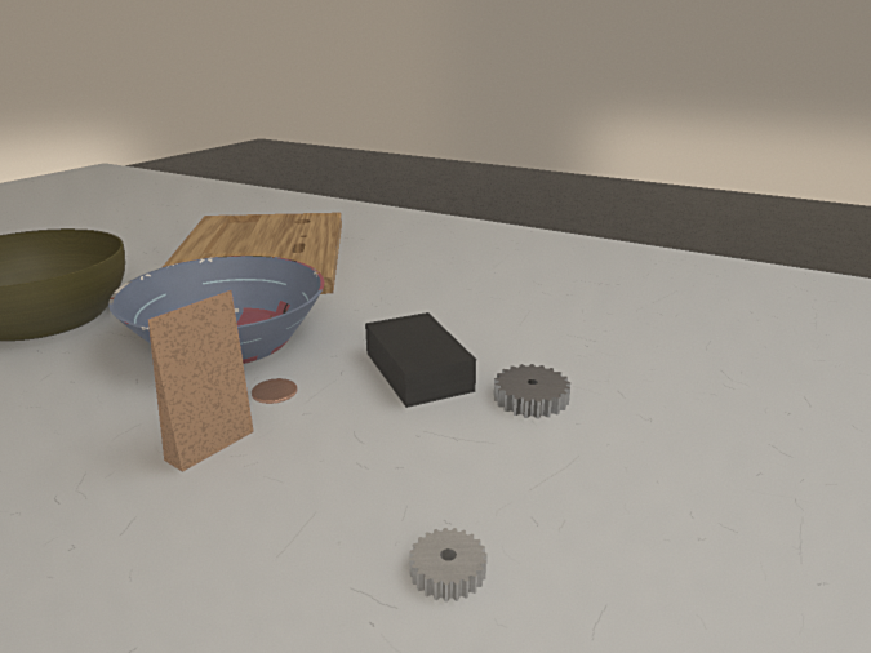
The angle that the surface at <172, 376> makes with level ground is 90°.
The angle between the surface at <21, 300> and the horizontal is 81°.
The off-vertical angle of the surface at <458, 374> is 0°.
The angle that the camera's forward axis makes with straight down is 65°.
